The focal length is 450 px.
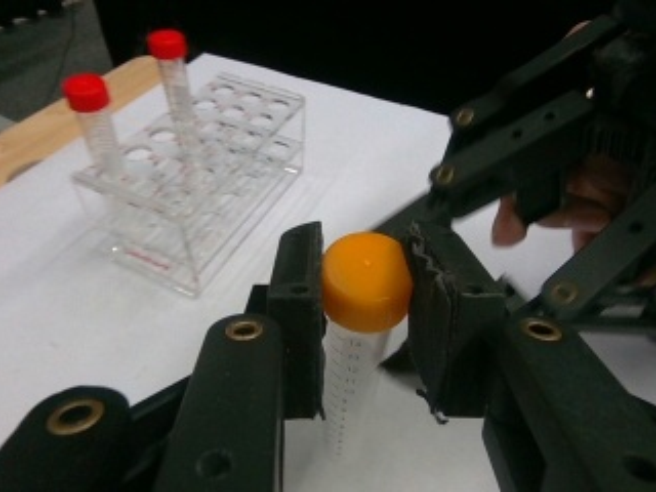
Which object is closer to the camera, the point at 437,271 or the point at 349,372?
the point at 437,271

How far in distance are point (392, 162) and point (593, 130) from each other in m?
0.276

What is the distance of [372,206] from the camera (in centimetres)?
36.7

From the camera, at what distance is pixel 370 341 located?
10.6 cm

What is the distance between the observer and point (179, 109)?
0.302 meters

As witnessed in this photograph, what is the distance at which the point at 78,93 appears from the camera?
223 mm

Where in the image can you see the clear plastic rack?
(197, 206)

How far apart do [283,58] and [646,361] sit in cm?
102.9

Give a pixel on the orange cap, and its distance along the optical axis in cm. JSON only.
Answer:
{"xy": [365, 281], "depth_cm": 9.6}

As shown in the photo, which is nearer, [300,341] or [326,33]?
[300,341]

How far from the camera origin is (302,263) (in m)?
0.087

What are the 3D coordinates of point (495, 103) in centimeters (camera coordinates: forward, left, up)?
(14.8, -5.5, 4.7)

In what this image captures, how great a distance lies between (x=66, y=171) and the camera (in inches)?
14.75

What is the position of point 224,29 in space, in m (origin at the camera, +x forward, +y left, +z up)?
(1.249, 0.292, 0.610)

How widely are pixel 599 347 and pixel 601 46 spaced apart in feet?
0.711

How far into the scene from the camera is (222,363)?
0.207ft

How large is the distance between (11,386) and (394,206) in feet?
0.936

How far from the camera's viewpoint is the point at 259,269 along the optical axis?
1.030 feet

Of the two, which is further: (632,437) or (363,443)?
(363,443)
